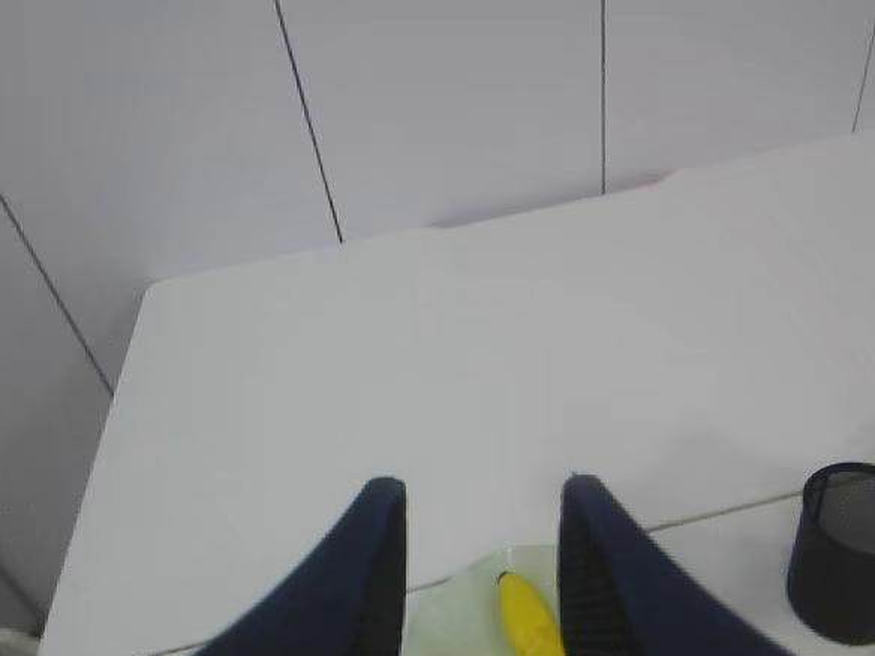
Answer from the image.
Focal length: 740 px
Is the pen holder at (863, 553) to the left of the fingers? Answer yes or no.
no
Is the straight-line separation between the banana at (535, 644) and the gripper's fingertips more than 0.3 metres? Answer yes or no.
yes
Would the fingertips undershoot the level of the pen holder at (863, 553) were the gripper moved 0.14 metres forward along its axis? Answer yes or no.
yes
